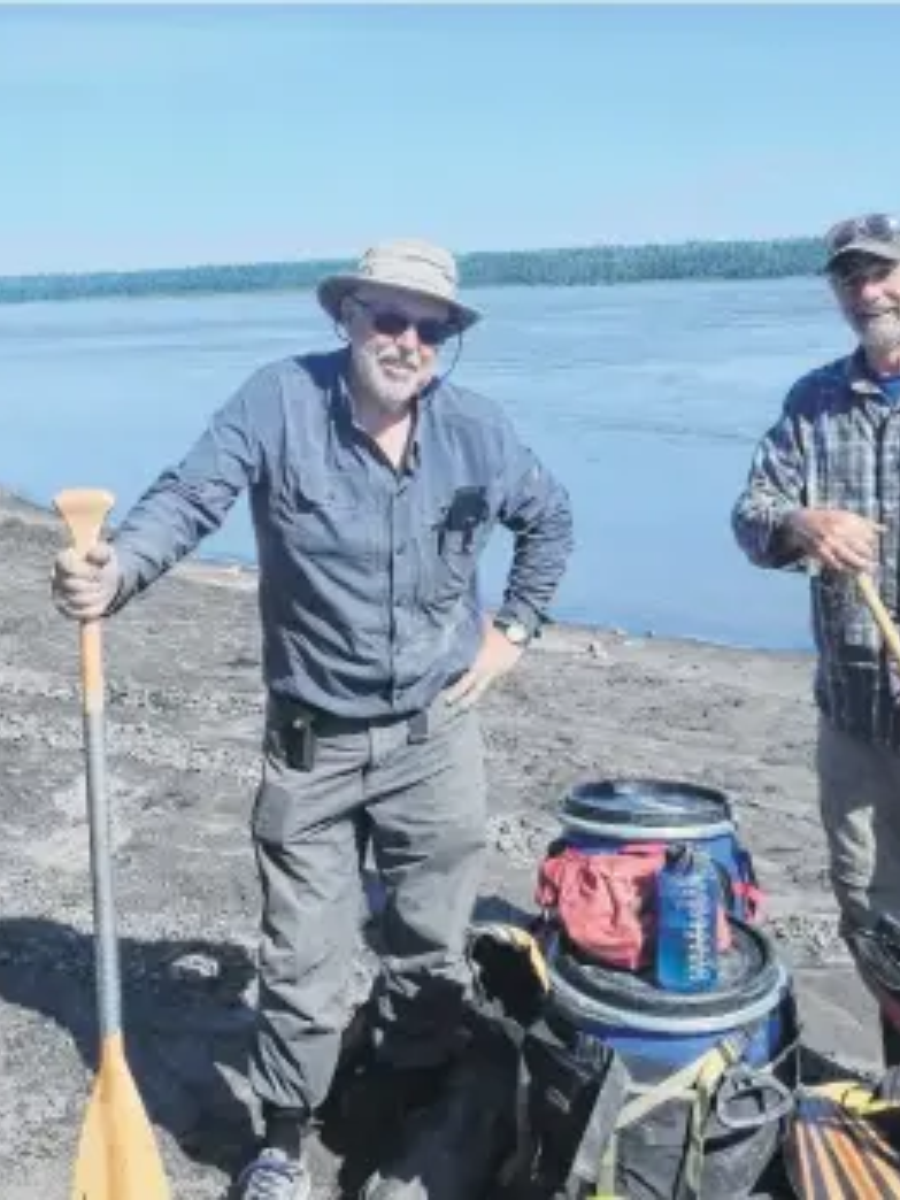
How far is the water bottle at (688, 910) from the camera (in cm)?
337.1
